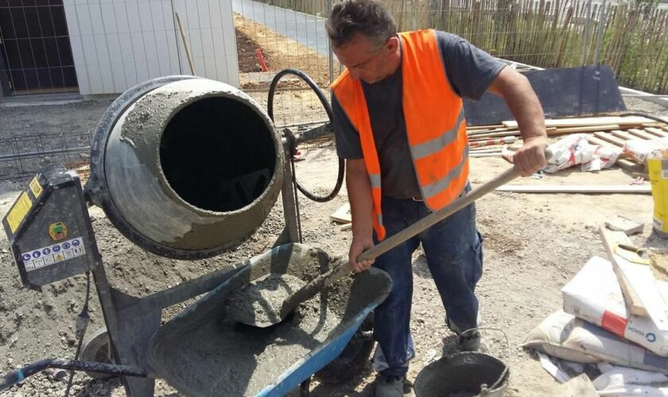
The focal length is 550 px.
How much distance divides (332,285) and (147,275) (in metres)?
1.32

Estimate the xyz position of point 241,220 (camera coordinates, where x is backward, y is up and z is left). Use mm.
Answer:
(-2205, -88, 374)

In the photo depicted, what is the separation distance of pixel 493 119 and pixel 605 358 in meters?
4.84

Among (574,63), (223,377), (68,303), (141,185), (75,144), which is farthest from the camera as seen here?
(574,63)

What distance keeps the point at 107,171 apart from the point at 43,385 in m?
1.54

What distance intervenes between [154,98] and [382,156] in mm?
978

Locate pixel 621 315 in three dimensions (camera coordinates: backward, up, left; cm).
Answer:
(-269, -58, -141)

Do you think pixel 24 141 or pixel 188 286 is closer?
pixel 188 286

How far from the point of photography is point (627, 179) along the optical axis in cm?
552

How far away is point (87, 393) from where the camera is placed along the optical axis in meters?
2.86

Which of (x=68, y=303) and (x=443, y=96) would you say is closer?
(x=443, y=96)

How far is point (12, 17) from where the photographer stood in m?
9.24

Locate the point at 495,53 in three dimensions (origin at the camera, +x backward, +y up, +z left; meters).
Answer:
(-9.41, 2.50, -2.77)

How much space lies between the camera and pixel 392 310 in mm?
2643

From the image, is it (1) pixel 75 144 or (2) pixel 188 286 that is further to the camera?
(1) pixel 75 144

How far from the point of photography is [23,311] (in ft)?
10.4

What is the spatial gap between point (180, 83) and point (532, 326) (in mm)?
2408

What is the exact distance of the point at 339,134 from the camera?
2371mm

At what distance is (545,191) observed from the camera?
515 cm

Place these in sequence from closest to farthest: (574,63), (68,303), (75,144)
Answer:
(68,303) → (75,144) → (574,63)

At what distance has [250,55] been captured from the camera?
43.7ft

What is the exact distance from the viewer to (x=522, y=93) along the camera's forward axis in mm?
2123

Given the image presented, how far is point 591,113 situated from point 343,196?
168 inches
